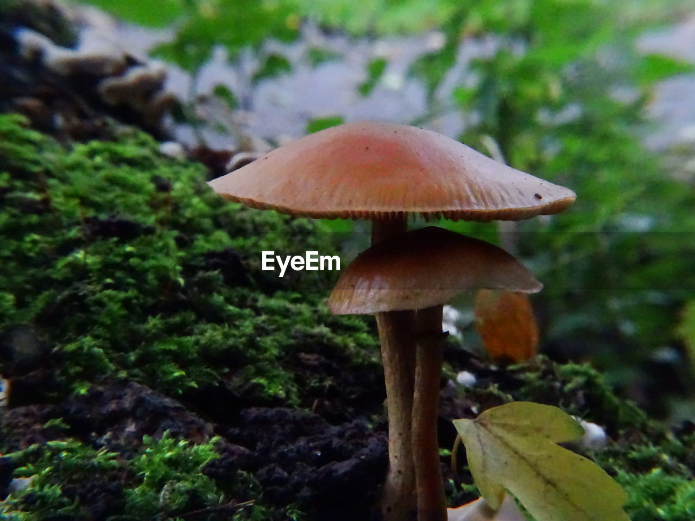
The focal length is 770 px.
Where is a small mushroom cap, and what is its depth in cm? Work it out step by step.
Position in the image: (389, 177)
Edges: (208, 183), (573, 194)
Span in pixels = sqrt((573 - 208)^2 + (194 - 183)^2) = 365 px
Physical span ≈ 4.0 cm
Distance = focal length * physical span / span in pixels = 770 * 4.0 / 365 = 8.4 cm
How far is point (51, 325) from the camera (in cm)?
10.7
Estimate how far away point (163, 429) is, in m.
0.10
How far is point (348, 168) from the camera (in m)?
0.08
